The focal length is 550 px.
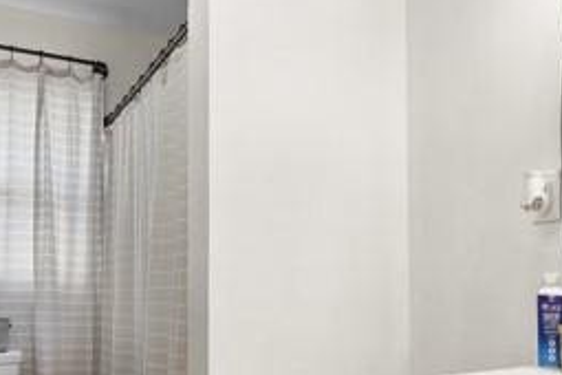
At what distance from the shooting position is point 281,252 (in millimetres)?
1548

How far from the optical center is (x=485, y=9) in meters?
1.60

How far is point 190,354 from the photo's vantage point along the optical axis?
149 centimetres

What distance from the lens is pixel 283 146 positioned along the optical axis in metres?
1.61

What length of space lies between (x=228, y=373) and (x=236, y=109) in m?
0.72

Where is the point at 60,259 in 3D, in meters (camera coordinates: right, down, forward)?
(-1.13, 0.38, 2.74)

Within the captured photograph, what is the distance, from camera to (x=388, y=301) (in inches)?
66.6

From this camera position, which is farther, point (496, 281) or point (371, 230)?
point (371, 230)

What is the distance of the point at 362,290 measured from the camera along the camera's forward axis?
65.3 inches

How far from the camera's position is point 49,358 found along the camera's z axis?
2.58 m

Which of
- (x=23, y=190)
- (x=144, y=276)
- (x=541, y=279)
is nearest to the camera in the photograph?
(x=541, y=279)

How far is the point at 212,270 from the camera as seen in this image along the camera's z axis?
1436mm

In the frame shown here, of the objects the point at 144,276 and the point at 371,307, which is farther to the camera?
the point at 144,276

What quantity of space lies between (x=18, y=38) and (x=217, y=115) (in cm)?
197

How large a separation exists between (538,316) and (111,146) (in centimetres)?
225

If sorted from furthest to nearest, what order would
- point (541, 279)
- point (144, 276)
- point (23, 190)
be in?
point (23, 190), point (144, 276), point (541, 279)

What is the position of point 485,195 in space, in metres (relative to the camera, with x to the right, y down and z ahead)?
(0.55, 0.03, 1.51)

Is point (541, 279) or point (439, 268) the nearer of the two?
point (541, 279)

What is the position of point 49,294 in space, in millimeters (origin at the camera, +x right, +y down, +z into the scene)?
(-1163, 545, 2650)

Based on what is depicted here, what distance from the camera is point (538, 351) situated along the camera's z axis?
125 centimetres

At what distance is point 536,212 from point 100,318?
7.16ft

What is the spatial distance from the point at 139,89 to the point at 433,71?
4.08 ft

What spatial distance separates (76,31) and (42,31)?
17 cm
